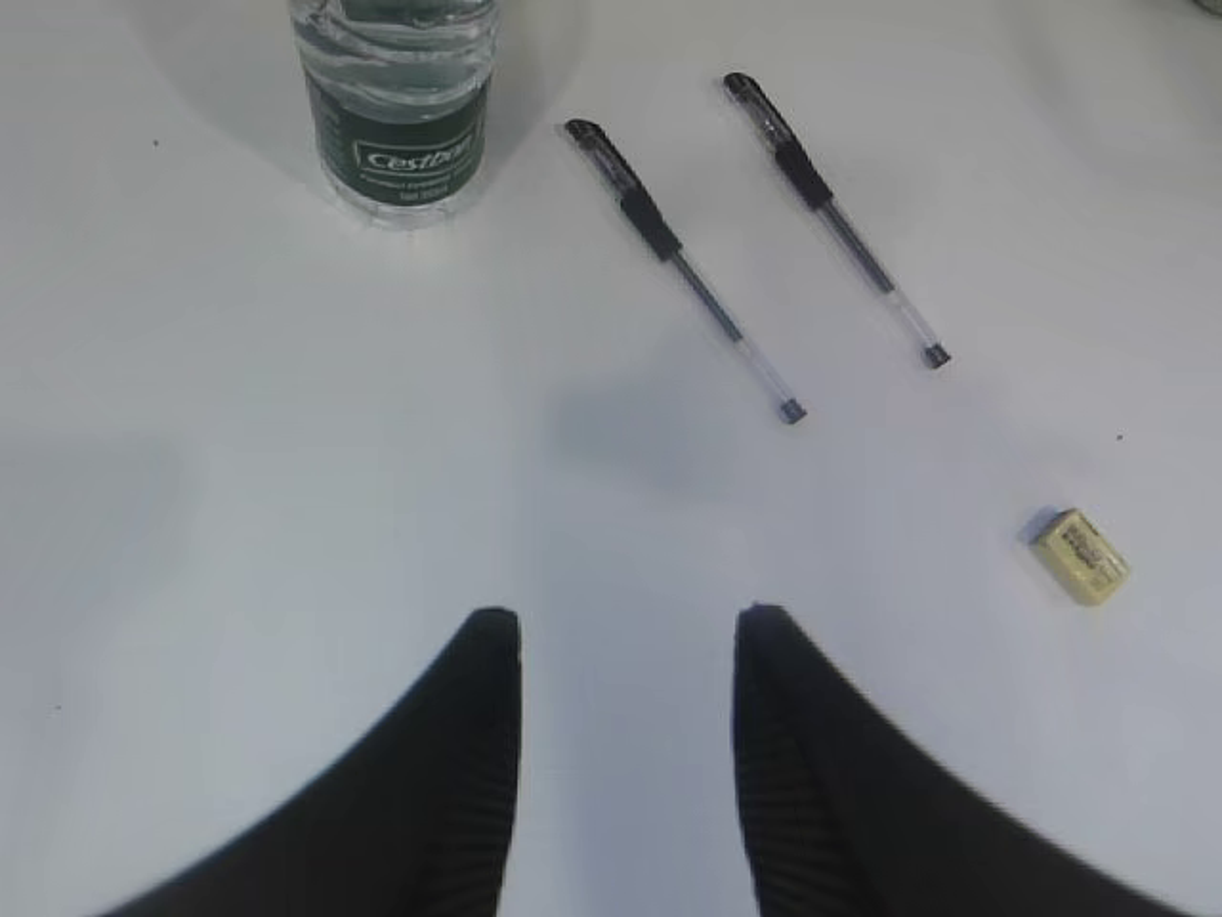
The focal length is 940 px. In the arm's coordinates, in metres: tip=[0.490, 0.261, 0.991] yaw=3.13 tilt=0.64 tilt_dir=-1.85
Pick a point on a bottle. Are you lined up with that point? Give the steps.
Bottle: pixel (396, 67)
Going straight down, the gripper lands at: (496, 670)
Gap right in the image ≈ -0.042 m
Gap up in the image ≈ 0.166 m
Image right, in the arm's axes = (cos(yaw), sin(yaw)) = (cos(3.13), sin(3.13)) = (-1.000, 0.012)
Image up, in the arm's axes = (-sin(yaw), cos(yaw)) = (-0.012, -1.000)
Move = gap right · image right + gap up · image up = -0.042 · (-1.000, 0.012) + 0.166 · (-0.012, -1.000) = (0.040, -0.167) m
Goal = tip + move = (0.490, 0.261) + (0.040, -0.167) = (0.530, 0.094) m
Distance to move = √(0.040² + (-0.167)²) = 0.172 m
Lined up (within 0.02 m)? 0.172 ≥ 0.02, so no
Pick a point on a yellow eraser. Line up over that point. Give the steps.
Yellow eraser: pixel (1072, 545)
Going straight down, the gripper lands at: (496, 670)
Gap right in the image ≈ 0.221 m
Gap up in the image ≈ 0.050 m
Image right, in the arm's axes = (cos(yaw), sin(yaw)) = (cos(3.13), sin(3.13)) = (-1.000, 0.012)
Image up, in the arm's axes = (-sin(yaw), cos(yaw)) = (-0.012, -1.000)
Move = gap right · image right + gap up · image up = 0.221 · (-1.000, 0.012) + 0.050 · (-0.012, -1.000) = (-0.222, -0.047) m
Goal = tip + move = (0.490, 0.261) + (-0.222, -0.047) = (0.268, 0.214) m
Distance to move = √((-0.222)² + (-0.047)²) = 0.227 m
Lined up before the move (within 0.02 m)? 0.227 ≥ 0.02, so no
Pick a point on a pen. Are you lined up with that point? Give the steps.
Pen: pixel (625, 186)
Going straight down, the gripper lands at: (496, 670)
Gap right in the image ≈ 0.044 m
Gap up in the image ≈ 0.188 m
Image right, in the arm's axes = (cos(yaw), sin(yaw)) = (cos(3.13), sin(3.13)) = (-1.000, 0.012)
Image up, in the arm's axes = (-sin(yaw), cos(yaw)) = (-0.012, -1.000)
Move = gap right · image right + gap up · image up = 0.044 · (-1.000, 0.012) + 0.188 · (-0.012, -1.000) = (-0.046, -0.187) m
Goal = tip + move = (0.490, 0.261) + (-0.046, -0.187) = (0.444, 0.074) m
Distance to move = √((-0.046)² + (-0.187)²) = 0.193 m
Lined up (within 0.02 m)? 0.193 ≥ 0.02, so no
